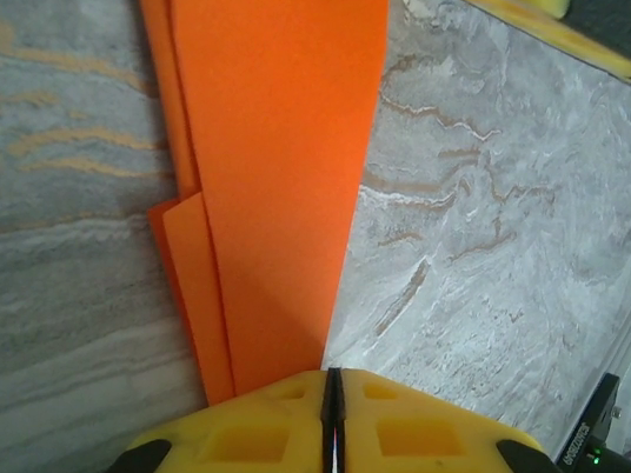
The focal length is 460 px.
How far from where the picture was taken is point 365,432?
0.214 ft

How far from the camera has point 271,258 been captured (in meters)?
0.07

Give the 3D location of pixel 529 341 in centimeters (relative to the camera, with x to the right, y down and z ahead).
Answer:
(9.5, 4.7, 20.5)

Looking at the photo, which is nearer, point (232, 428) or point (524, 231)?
point (232, 428)

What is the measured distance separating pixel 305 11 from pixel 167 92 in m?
0.03

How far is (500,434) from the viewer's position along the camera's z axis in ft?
0.21

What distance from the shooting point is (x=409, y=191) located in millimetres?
106

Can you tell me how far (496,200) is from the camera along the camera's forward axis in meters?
0.14

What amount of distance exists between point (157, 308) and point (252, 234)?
0.057ft

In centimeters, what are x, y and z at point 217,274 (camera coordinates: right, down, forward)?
(-1.5, 0.6, 6.9)

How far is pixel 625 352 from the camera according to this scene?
0.45 metres

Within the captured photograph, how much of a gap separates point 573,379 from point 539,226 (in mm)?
173

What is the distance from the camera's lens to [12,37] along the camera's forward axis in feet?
0.15

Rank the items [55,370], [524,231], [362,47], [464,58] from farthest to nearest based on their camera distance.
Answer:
[524,231]
[464,58]
[362,47]
[55,370]

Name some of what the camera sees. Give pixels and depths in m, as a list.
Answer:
- orange paper [278, 150]: 0.071 m

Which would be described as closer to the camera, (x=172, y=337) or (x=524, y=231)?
(x=172, y=337)

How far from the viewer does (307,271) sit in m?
0.08
